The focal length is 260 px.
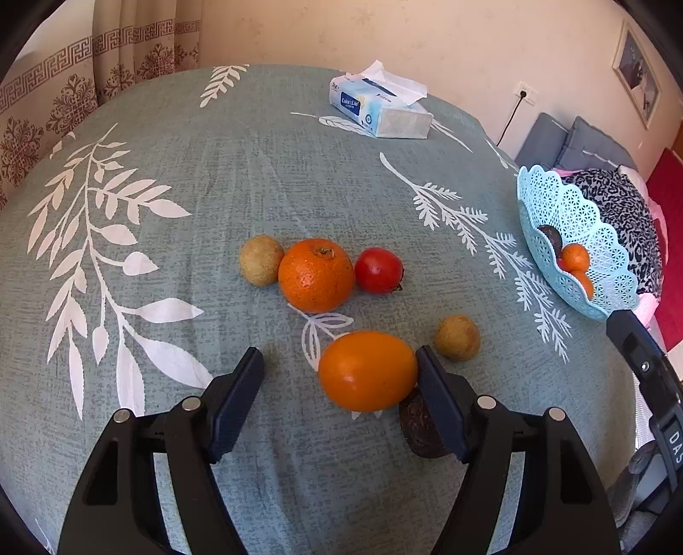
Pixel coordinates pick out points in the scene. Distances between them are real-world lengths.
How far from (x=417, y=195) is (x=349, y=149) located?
0.278ft

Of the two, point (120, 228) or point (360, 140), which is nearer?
point (120, 228)

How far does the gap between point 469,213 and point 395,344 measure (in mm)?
186

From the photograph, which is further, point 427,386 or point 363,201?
point 363,201

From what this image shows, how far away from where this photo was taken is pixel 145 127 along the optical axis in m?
0.22

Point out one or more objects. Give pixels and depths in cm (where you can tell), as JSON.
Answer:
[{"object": "smooth orange fruit", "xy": [367, 370], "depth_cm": 9.9}, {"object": "red tomato", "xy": [379, 270], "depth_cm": 14.2}, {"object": "basket", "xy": [568, 205]}, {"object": "dark brown fruit", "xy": [421, 431], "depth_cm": 9.7}, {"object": "tissue box", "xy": [378, 109], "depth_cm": 24.6}]

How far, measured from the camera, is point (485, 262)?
0.20 meters

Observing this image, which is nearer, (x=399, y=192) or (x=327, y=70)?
(x=399, y=192)

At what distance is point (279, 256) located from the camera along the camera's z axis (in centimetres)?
13.6

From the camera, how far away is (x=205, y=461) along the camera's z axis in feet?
0.17

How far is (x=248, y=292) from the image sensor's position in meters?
0.14

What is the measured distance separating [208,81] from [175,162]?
248 millimetres

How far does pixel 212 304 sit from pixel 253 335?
1.16 inches

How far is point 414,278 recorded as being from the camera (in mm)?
170

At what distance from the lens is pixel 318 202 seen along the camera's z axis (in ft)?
0.63

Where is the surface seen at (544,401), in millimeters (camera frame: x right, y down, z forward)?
(149, 87, 132)

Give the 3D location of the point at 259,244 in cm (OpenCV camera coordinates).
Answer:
(-4.1, -2.0, 13.2)

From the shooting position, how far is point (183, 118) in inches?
9.21
